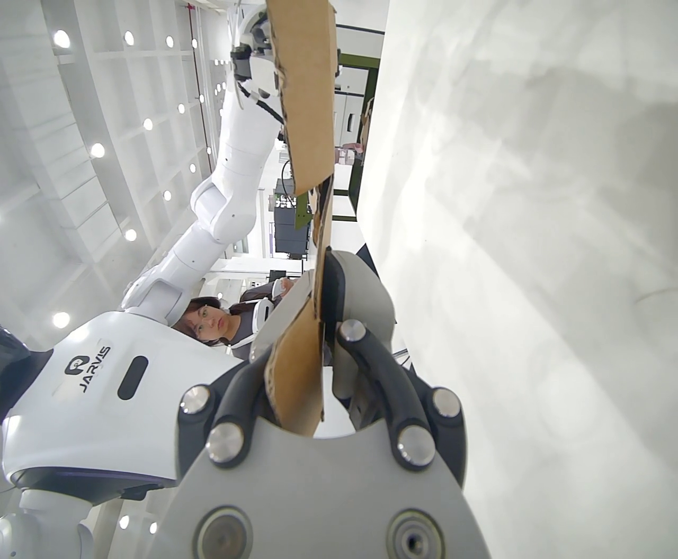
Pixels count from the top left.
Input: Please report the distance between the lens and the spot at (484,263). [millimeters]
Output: Approximately 254 millimeters.
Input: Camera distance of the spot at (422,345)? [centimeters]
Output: Somewhere near 38.3 centimeters.
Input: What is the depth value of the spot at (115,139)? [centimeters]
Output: Estimated at 431.2 centimeters.
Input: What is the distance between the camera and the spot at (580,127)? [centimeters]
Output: 15.4 centimeters or so.
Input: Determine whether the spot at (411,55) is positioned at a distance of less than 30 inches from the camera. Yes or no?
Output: Yes.
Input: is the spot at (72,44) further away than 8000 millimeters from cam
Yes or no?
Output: No.
